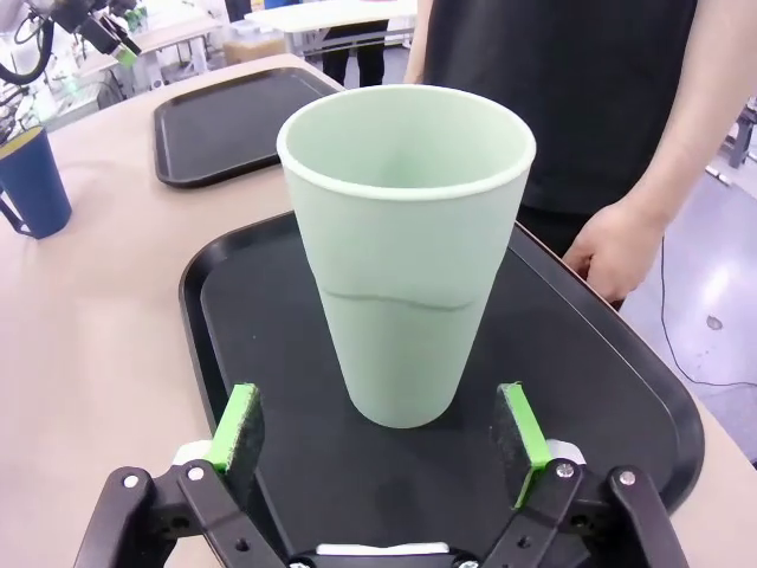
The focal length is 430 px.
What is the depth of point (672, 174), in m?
0.30
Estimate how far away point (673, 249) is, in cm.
164.3
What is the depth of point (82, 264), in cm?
35.4
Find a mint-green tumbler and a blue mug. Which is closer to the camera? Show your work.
Mint-green tumbler: at (405, 243), depth ~ 12.3 cm
Blue mug: at (32, 180), depth ~ 33.8 cm
Comparison: 12.3 < 33.8
Answer: mint-green tumbler
